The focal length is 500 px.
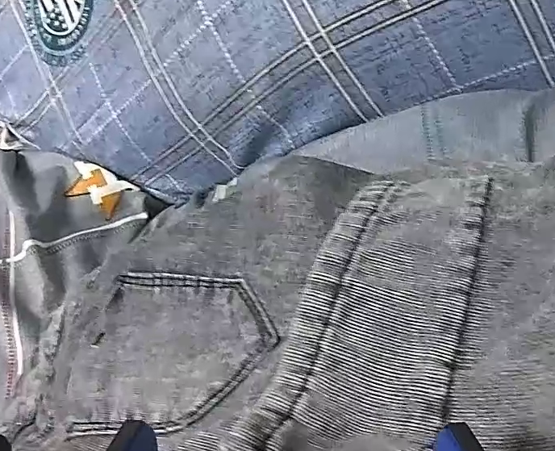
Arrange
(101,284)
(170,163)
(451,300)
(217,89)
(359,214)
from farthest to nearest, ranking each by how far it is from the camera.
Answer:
(170,163) → (217,89) → (101,284) → (359,214) → (451,300)

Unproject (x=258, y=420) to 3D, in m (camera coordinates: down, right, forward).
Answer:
(0.066, -0.007, 0.158)

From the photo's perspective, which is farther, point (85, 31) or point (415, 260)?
point (85, 31)

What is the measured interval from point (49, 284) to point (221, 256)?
0.820ft

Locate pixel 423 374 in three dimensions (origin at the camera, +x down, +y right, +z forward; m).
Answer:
(0.051, 0.051, 0.161)

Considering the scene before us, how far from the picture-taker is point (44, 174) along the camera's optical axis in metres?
0.537

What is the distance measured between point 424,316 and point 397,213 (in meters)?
0.054

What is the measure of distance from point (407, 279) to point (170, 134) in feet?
1.157

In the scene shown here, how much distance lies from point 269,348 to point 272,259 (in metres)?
0.055

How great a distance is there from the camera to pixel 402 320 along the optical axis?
0.588 feet

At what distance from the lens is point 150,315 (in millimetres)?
282

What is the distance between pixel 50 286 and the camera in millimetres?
451

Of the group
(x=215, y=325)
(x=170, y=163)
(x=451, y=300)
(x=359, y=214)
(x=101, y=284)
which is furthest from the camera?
(x=170, y=163)

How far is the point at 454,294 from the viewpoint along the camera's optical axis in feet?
0.577

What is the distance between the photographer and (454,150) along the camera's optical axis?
29.4cm

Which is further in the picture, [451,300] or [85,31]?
[85,31]

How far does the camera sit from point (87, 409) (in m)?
0.244

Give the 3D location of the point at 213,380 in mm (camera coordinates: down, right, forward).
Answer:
(72, -31, 224)

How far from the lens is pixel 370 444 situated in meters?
0.150

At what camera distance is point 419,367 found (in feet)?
0.538

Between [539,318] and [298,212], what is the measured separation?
151mm

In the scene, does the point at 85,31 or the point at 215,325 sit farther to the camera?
the point at 85,31

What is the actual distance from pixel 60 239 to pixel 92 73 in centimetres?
17.9
